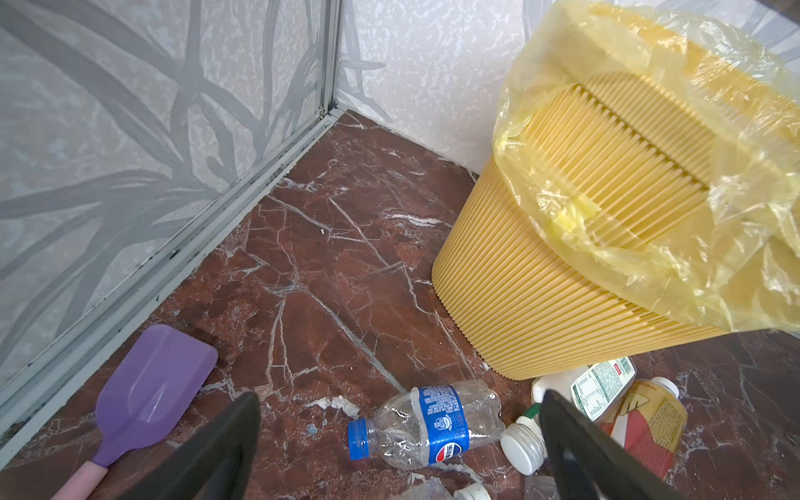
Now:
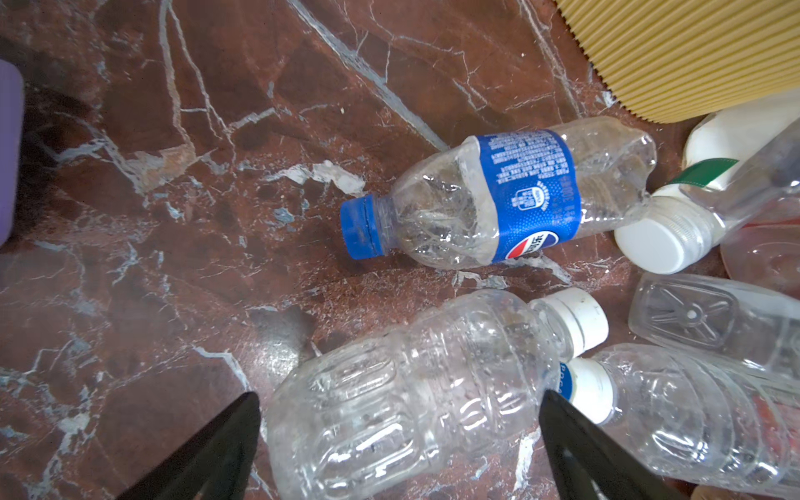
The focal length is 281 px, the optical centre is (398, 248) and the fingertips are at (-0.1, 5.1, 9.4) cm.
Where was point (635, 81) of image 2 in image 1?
[494, 360]
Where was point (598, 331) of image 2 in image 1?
out of view
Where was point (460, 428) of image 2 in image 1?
out of view
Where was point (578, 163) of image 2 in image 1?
[464, 405]
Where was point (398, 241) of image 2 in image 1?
[377, 447]
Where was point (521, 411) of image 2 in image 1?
out of view
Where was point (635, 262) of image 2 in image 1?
[516, 468]
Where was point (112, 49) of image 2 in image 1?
[248, 335]
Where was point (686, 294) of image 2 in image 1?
[546, 492]
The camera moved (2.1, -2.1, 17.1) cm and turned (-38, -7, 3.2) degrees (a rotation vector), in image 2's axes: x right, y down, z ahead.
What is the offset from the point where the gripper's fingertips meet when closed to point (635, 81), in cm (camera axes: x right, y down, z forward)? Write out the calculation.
In image 1: (494, 360)
Lens distortion: small
Without the rotation = (494, 360) rotated by (38, 7, -3.2) degrees = (533, 160)
Parallax in x = 533 - 635 = -102 px
Pixels from centre = 533 - 398 = 135 px
Depth = (focal length * move right - pixels from centre * move ahead) / parallax = (281 * 2.1 - 135 * 17.1) / (-102) = (590.1 - 2308.5) / (-102) = -1718.4 / (-102) = 16.8 cm
Right of the camera ~ 14.2 cm
Down from the camera ~ -9.4 cm
Offset = (right, down, depth) - fingertips = (14.2, -9.4, 16.8) - (-0.1, 5.1, 9.4) = (14.3, -14.5, 7.4) cm
Between the fingers? no
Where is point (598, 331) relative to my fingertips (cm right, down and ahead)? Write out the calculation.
In image 1: out of view, so can't triangulate
Depth by eye ~ 14.0 cm
Right of the camera ~ 10.0 cm
Down from the camera ~ 3.8 cm
Offset = (right, down, depth) - fingertips = (10.0, 3.8, 14.0) - (-0.1, 5.1, 9.4) = (10.1, -1.3, 4.6) cm
Between the fingers? no
